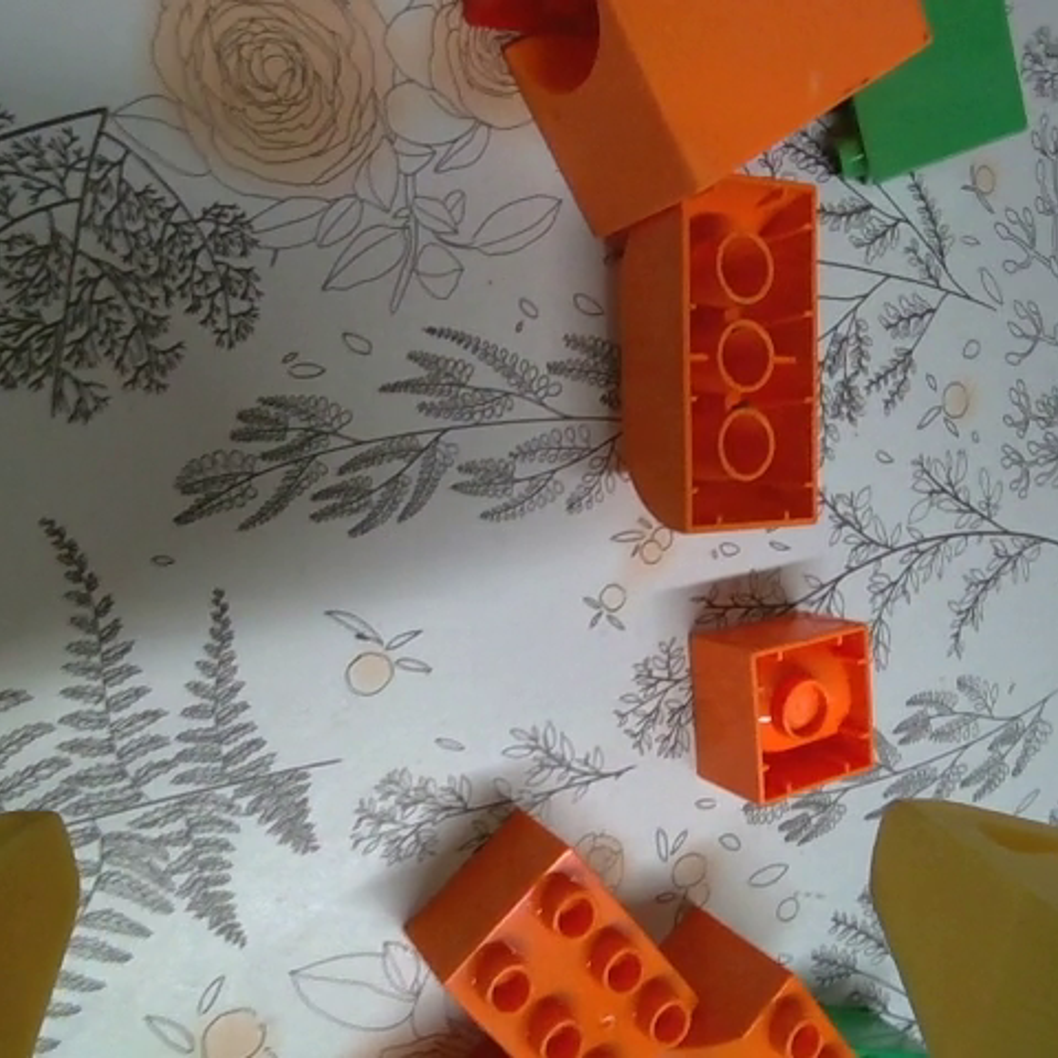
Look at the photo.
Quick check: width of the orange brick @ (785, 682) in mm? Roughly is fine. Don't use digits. thirty-seven millimetres
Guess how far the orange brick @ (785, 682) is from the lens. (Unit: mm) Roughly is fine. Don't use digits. one hundred seventy-four millimetres
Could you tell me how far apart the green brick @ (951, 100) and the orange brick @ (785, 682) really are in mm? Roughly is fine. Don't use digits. one hundred twenty millimetres
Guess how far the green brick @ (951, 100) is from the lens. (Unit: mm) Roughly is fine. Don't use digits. one hundred sixty-nine millimetres
